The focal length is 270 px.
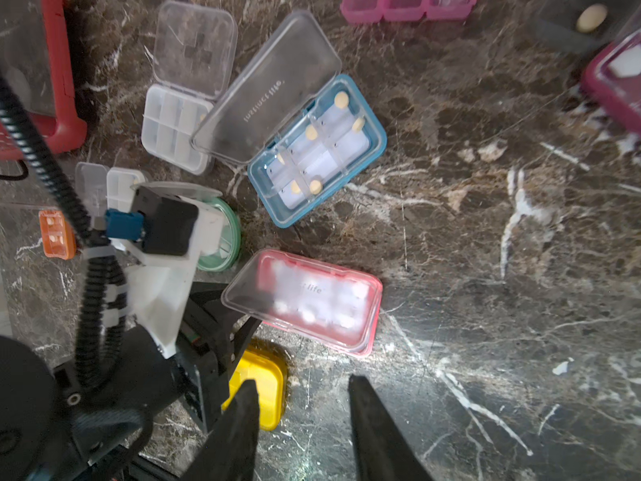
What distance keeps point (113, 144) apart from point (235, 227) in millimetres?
218

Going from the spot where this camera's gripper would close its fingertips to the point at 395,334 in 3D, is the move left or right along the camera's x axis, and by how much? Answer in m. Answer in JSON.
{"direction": "right", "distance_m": 0.068}

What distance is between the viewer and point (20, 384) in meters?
0.086

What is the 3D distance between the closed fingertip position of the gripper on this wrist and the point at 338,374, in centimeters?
17.8

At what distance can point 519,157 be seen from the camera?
0.617 feet

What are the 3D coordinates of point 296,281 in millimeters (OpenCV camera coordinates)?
(-23, 35, 247)

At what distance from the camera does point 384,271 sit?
0.230m

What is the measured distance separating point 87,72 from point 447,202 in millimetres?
446

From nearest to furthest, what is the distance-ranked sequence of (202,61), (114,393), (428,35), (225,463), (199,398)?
(225,463) → (114,393) → (199,398) → (428,35) → (202,61)

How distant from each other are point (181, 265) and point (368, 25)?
214 mm

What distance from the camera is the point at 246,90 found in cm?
17.6

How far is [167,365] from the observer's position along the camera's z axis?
171 mm

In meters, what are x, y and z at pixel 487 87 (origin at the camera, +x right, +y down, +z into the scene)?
(0.112, -0.097, 0.189)

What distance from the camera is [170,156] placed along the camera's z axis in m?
0.279

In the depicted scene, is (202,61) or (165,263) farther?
(202,61)

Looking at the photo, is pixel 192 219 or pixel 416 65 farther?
pixel 416 65

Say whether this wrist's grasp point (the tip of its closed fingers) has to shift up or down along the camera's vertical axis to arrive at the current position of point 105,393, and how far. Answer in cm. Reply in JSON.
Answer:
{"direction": "down", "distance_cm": 3.0}

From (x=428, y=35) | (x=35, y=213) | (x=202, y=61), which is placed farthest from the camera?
(x=35, y=213)

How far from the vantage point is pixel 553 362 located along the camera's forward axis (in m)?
0.198

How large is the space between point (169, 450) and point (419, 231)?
0.437 metres

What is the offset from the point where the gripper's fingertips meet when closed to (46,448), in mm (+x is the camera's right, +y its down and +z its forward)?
(-88, 16, -9)

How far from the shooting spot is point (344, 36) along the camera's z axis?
0.217 metres

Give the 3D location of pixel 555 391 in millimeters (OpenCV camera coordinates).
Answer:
(164, 98, 200)

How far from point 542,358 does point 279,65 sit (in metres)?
0.260

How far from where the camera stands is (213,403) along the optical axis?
6.95 inches

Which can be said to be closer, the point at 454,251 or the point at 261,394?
the point at 454,251

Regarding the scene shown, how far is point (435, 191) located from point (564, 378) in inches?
5.83
